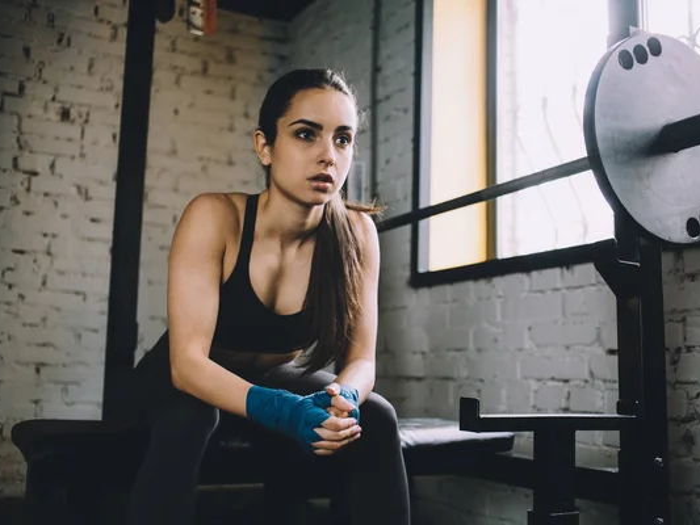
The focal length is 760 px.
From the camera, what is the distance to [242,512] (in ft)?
9.10

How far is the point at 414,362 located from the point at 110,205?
5.62ft

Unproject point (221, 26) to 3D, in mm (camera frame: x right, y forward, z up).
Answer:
(-679, 4044, 1244)

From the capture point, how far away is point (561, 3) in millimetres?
2647

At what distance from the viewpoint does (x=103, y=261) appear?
143 inches

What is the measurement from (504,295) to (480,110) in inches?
33.0

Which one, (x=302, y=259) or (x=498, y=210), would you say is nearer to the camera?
(x=302, y=259)

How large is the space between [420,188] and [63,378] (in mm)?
1876

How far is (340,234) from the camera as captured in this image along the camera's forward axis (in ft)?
6.11

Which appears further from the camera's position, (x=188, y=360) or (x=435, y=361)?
(x=435, y=361)

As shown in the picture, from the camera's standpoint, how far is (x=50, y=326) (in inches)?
139

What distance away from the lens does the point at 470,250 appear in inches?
114

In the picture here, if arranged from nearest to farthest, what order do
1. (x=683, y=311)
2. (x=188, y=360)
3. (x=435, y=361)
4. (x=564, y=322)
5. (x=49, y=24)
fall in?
(x=188, y=360), (x=683, y=311), (x=564, y=322), (x=435, y=361), (x=49, y=24)

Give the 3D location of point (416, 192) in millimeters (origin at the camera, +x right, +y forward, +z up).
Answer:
(262, 2976, 274)

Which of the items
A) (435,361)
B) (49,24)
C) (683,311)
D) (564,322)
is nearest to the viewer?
(683,311)

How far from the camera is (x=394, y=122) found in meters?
3.22

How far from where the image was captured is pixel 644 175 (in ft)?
4.64

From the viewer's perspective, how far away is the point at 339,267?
183 centimetres

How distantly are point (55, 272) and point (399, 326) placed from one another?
1.65 meters

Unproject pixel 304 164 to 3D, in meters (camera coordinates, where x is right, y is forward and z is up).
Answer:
(-0.10, 1.72, 0.22)

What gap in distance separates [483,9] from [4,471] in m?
2.84

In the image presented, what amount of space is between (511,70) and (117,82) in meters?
1.97
